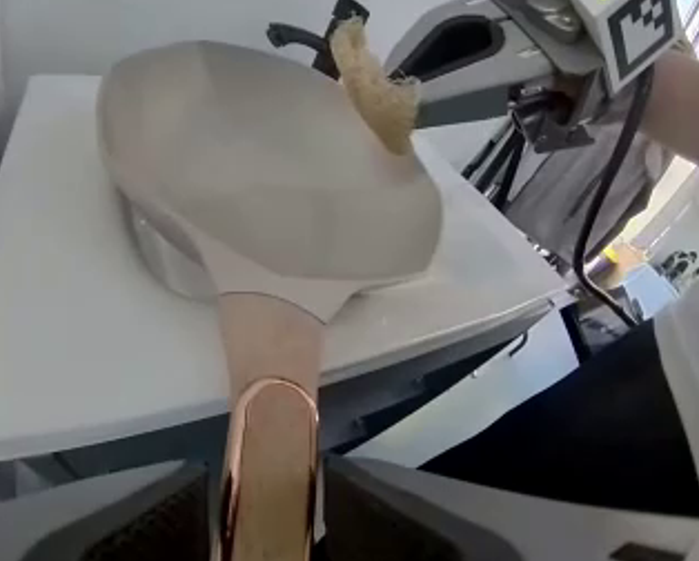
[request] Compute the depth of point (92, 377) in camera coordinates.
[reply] Approx. 124 mm
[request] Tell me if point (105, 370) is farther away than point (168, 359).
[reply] No
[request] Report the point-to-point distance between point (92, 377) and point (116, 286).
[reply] Approx. 59 mm
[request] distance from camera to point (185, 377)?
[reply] Approx. 150 mm
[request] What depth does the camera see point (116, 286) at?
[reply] Approx. 161 mm
